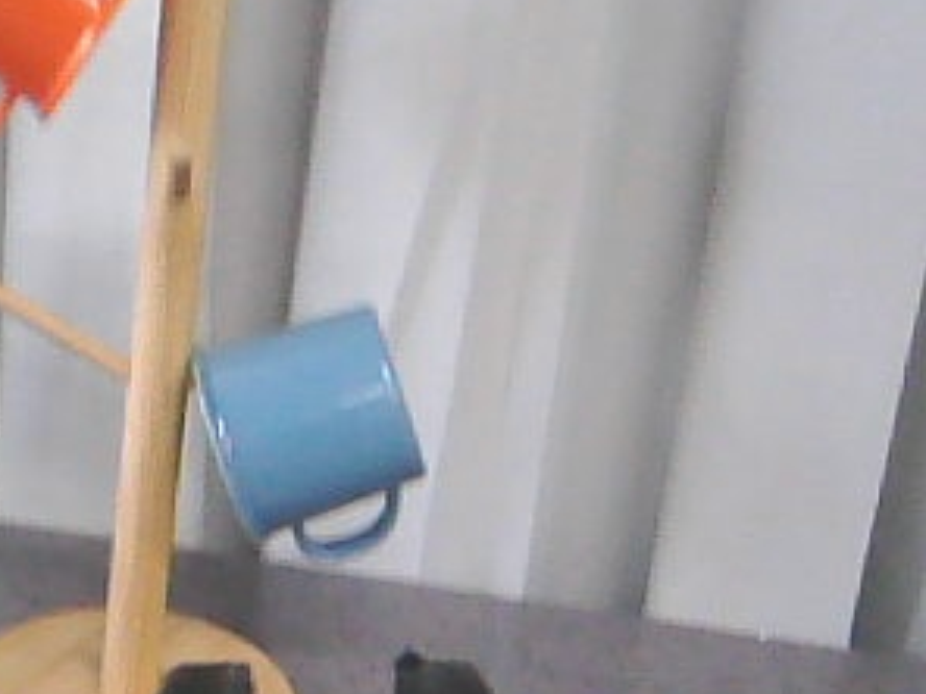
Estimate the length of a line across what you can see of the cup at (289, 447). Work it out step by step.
Real size ≈ 6.7 cm
Endpoints: (221, 468), (407, 413)
Apparent size = sqrt((407 - 221)^2 + (468 - 413)^2) = 194 px
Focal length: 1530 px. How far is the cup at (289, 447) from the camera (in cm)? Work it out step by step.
Distance from the camera = focal length * real size / apparent size = 1530 * 6.7 / 194 = 52.8 cm
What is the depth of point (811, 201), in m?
0.64
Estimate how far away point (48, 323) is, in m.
0.53
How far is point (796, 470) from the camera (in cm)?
68.3
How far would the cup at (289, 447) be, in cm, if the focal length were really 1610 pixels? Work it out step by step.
Distance from the camera = focal length * real size / apparent size = 1610 * 6.7 / 194 = 55.6 cm
